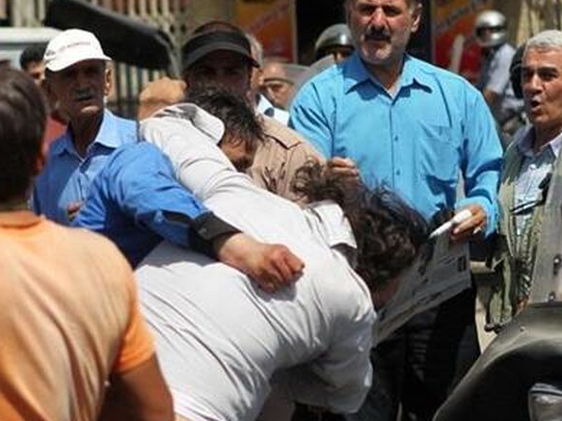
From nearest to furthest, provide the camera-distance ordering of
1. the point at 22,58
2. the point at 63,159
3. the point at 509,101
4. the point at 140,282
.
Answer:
the point at 140,282, the point at 63,159, the point at 22,58, the point at 509,101

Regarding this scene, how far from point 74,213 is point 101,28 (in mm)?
8358

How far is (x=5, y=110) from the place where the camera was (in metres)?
3.81

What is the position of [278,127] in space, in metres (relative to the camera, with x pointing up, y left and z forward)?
(0.25, 0.01, 6.48)

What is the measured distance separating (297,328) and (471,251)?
85.6 inches

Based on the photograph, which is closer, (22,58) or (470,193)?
(470,193)

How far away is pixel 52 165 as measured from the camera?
667 centimetres

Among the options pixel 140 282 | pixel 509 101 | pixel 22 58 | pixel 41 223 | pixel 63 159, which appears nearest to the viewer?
pixel 41 223

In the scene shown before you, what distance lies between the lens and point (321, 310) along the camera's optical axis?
4.77m

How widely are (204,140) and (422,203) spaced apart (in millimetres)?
1802

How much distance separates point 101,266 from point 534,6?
14.4 metres

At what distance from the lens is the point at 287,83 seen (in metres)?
11.2

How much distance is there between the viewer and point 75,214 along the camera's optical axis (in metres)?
5.80

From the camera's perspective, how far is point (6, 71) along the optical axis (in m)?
3.90

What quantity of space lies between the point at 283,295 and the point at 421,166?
2244 mm

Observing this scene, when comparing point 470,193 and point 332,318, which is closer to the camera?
point 332,318

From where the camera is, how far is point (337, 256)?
4.87m

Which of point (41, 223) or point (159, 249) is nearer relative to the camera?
point (41, 223)

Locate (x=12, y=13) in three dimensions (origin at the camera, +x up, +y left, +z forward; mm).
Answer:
(1612, 2205, 17603)

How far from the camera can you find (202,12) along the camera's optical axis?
57.3 ft

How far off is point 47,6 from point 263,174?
981cm

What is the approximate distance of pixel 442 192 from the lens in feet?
22.8

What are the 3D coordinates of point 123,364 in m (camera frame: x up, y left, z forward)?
(-0.29, 0.29, 3.99)
